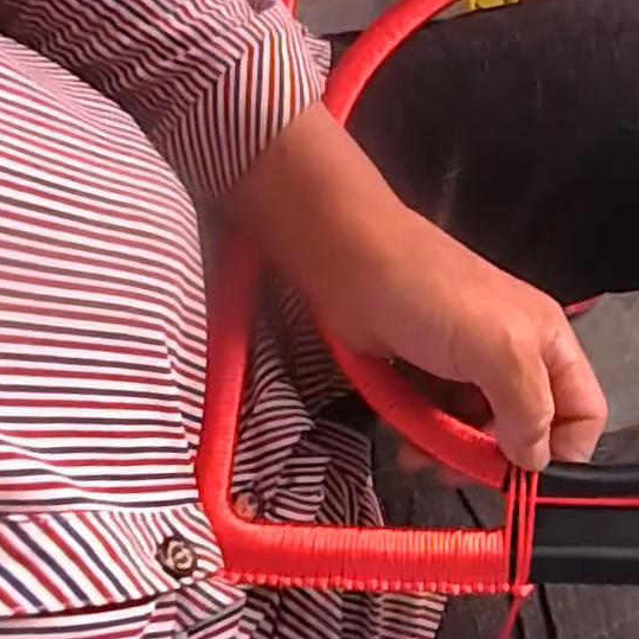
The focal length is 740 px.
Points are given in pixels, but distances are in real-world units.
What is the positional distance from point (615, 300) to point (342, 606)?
486 mm

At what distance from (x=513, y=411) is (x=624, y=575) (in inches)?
3.11

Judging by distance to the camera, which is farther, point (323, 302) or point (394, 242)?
point (323, 302)

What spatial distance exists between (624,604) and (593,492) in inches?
5.58

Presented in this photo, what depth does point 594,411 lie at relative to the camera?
28.6 centimetres

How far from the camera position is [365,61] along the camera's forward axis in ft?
1.158

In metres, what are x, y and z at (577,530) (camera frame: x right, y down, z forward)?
(0.100, 0.081, 0.276)

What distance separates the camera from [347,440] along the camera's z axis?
347 mm

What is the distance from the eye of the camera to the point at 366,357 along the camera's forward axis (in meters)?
0.310

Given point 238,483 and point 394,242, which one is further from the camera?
point 238,483

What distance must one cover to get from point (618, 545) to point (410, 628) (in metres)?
0.114

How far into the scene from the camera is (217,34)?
0.283 meters

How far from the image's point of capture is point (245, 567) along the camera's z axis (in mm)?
296

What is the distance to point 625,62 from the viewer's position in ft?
1.021

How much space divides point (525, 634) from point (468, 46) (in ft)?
0.939

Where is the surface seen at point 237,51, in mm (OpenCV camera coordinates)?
(-29, -101, 281)

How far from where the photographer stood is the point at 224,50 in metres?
0.281

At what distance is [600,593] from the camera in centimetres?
37.4

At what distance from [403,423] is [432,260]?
2.90 inches

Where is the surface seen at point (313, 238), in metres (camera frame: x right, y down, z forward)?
(0.000, -0.032, 0.293)
